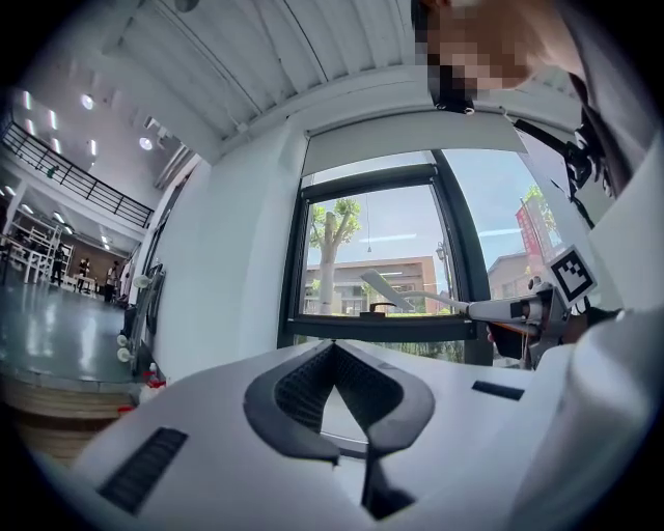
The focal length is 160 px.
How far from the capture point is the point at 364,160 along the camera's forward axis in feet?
3.00

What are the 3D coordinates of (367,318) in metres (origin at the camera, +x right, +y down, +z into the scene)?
(0.169, 0.258, 0.706)

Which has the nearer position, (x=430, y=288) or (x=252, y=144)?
(x=430, y=288)

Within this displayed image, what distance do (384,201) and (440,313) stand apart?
2.382ft

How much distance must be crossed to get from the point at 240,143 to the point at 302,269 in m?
1.66

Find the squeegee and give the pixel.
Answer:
(396, 297)

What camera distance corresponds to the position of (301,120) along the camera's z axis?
43.26 inches

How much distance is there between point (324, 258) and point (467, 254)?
0.77 metres

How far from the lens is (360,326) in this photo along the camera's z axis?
703mm

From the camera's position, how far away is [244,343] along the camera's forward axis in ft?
1.94

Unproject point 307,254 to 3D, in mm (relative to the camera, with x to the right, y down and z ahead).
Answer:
(-158, -62, 1007)

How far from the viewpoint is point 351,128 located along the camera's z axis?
1.09 metres

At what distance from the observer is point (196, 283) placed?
809 mm

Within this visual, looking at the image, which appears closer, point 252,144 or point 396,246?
point 396,246

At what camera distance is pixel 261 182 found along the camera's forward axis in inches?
32.92

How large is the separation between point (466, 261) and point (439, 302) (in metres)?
0.23

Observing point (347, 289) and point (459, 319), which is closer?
point (459, 319)

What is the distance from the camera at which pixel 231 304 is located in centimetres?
64.0
